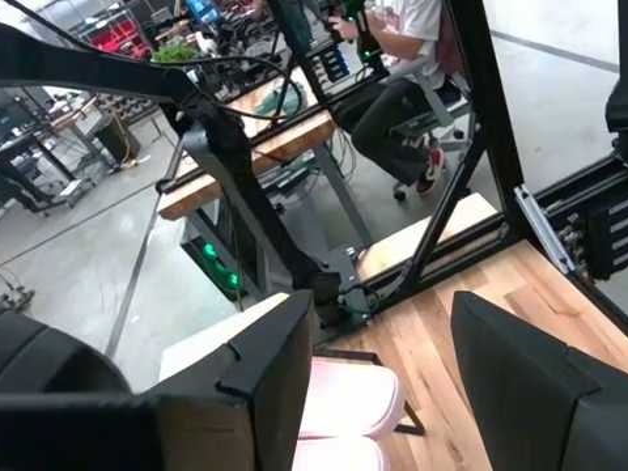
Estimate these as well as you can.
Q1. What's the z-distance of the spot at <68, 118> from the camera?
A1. 555.1 cm

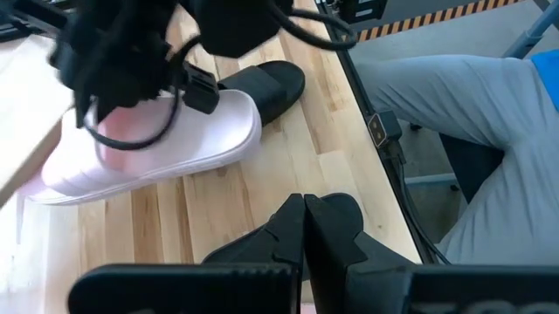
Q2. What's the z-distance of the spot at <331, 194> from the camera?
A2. 40.7 cm

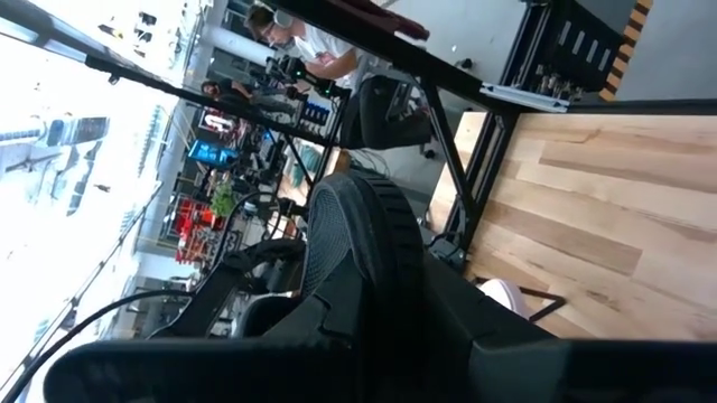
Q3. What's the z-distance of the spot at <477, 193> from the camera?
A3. 77.7 cm

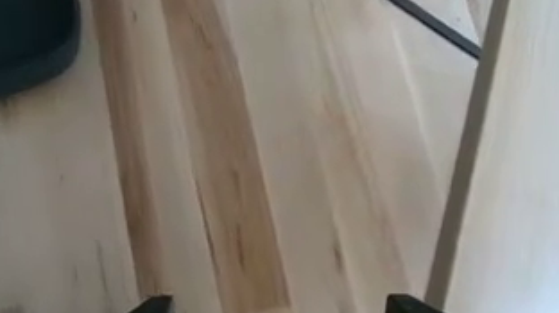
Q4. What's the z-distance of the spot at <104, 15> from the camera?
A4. 34.8 cm

